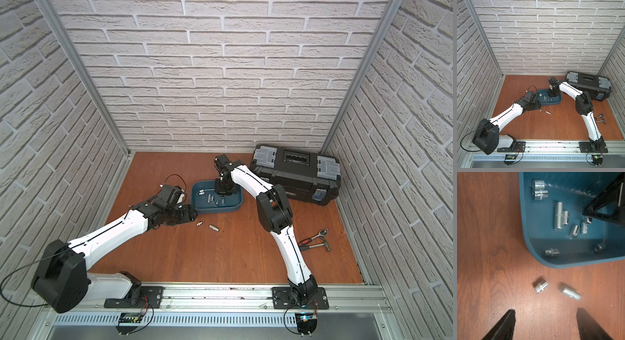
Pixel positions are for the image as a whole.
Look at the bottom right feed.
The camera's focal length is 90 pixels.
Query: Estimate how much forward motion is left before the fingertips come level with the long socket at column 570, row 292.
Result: 3.4 in.
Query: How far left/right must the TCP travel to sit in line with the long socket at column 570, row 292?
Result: Right 2.0 in.
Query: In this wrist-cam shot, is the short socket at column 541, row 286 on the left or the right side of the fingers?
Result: Left.
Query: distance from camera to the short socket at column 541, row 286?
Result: 7.0 in.
